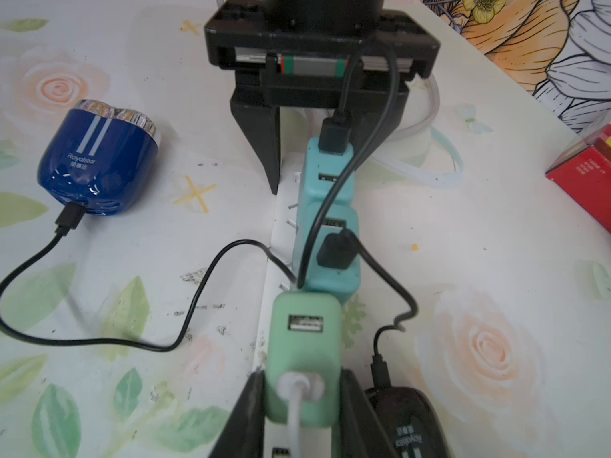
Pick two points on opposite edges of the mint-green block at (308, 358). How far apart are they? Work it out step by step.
Actual size ≈ 2.1 cm
Opposite edges: (267, 357), (340, 360)
Size in the image = √((340 − 267)² + (360 − 357)²) = 73 px
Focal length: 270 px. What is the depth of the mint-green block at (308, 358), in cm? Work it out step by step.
Distance = focal length × actual size / size in the image = 270 × 2.1 / 73 = 7.8 cm
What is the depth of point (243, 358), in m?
0.161
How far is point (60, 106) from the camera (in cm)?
20.1
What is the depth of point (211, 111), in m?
0.229
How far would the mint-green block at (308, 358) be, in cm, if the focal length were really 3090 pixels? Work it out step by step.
Distance = focal length × actual size / size in the image = 3090 × 2.1 / 73 = 88.9 cm
